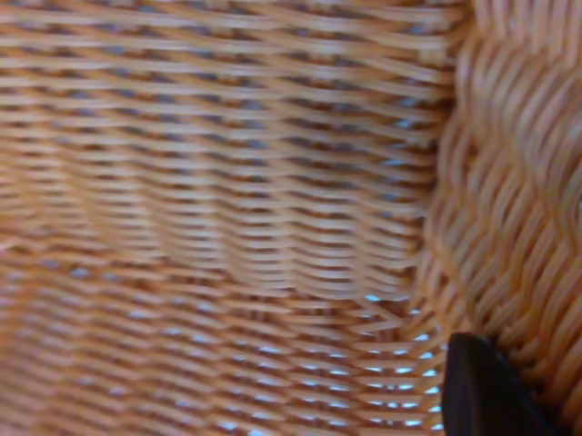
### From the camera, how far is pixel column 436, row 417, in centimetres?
18.6 cm

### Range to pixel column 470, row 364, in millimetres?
107 mm

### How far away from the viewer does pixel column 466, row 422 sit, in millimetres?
90 mm

